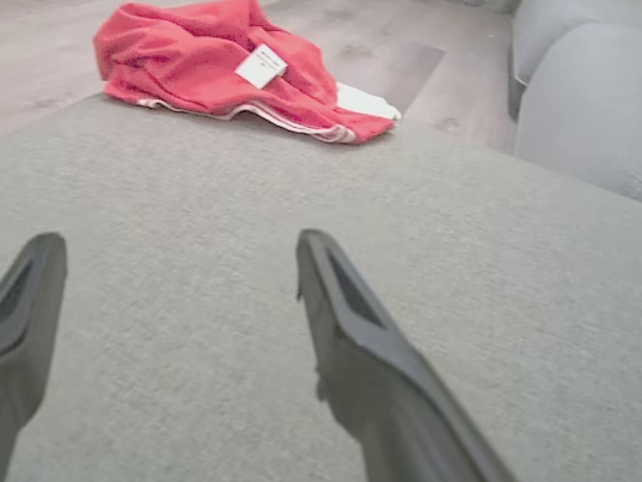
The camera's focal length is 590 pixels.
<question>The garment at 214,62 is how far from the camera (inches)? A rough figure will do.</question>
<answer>17 in</answer>
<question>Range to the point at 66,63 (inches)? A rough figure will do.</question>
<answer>53 in</answer>
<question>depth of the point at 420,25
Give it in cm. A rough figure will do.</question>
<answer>272 cm</answer>
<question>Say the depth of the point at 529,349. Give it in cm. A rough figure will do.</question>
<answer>30 cm</answer>
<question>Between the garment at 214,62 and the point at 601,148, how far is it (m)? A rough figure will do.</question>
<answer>0.54 m</answer>
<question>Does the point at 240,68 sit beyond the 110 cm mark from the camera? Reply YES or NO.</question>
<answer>NO</answer>
